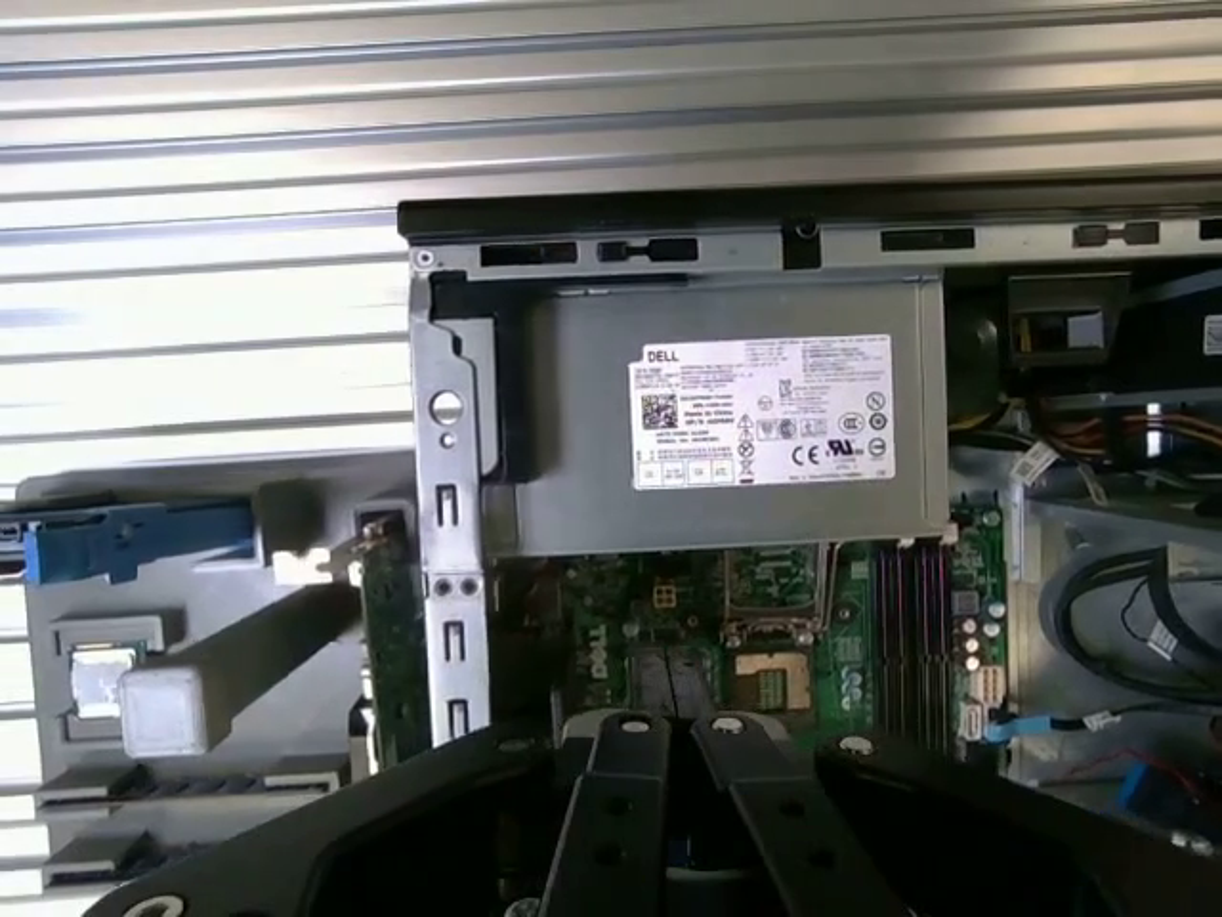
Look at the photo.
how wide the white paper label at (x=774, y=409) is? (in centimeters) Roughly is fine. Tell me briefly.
Side to side, the width of the white paper label at (x=774, y=409) is about 4 centimeters.

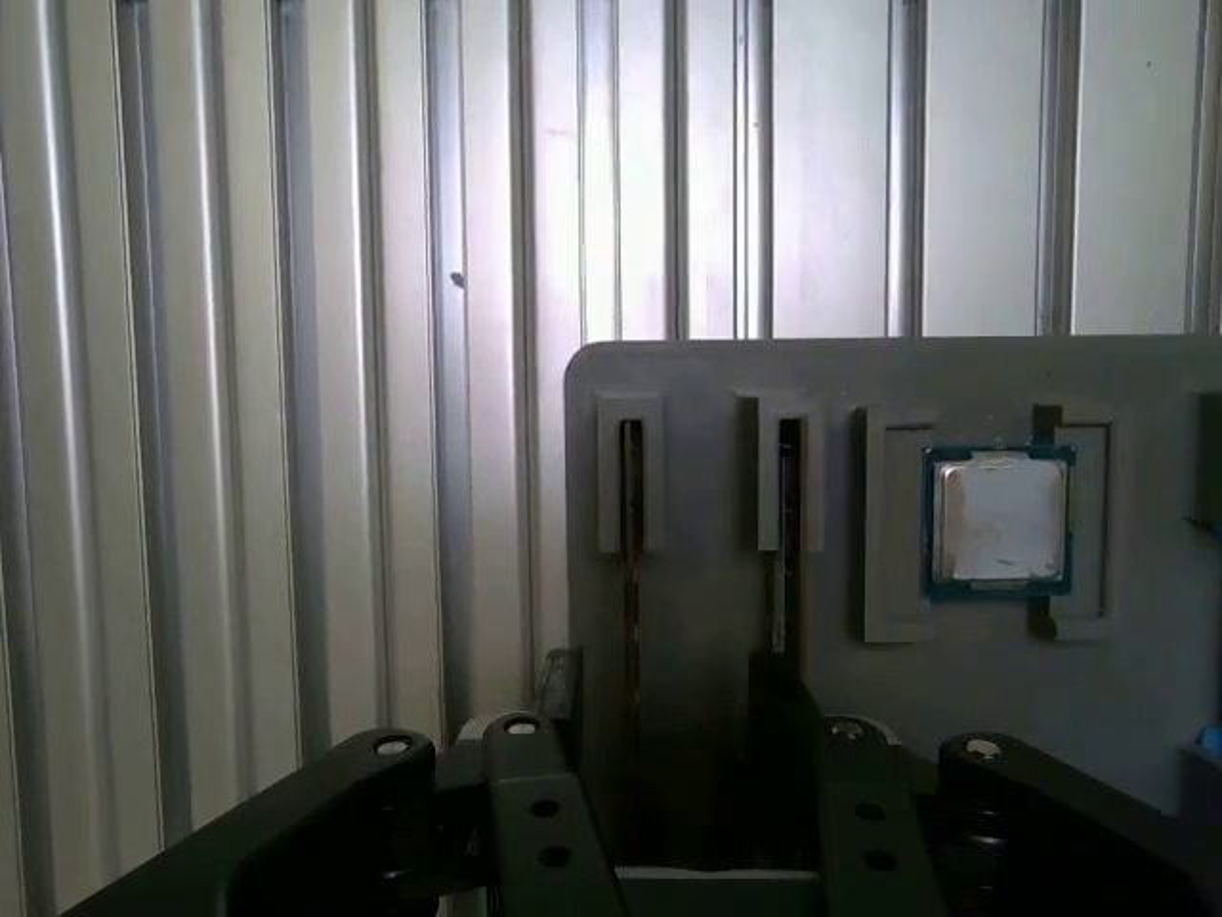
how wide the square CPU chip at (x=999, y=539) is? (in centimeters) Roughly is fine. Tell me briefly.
Side to side, the width of the square CPU chip at (x=999, y=539) is about 3 centimeters.

